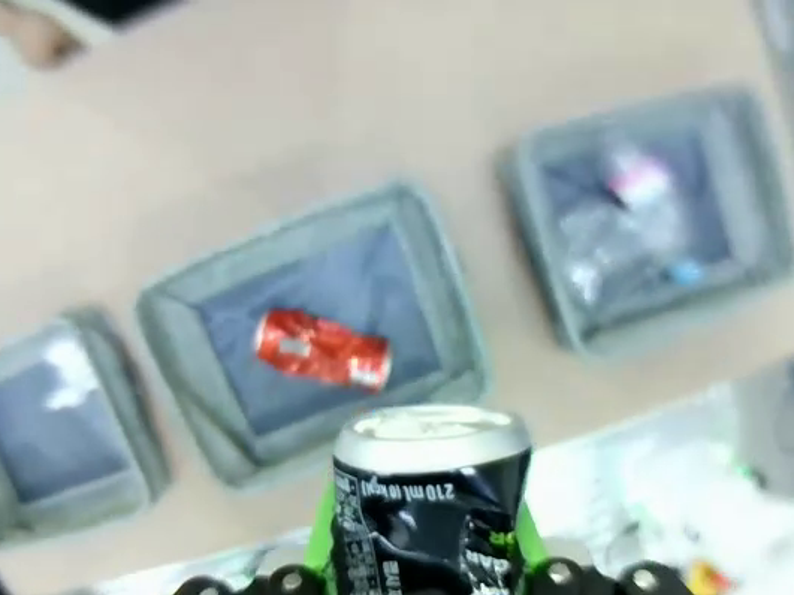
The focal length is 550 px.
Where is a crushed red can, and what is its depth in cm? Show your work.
Location: (304, 344)
Edge pixels: (258, 329), (388, 374)
Apparent span = √((388 - 258)² + (374 - 329)²) = 138 px
Real span ≈ 12.7 cm
Depth = focal length × real span / apparent span = 550 × 12.7 / 138 = 50.6 cm
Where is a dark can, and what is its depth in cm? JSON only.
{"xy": [431, 477], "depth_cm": 11.3}
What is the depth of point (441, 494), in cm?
11.3
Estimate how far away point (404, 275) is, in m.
0.531
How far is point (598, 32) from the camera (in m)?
0.477
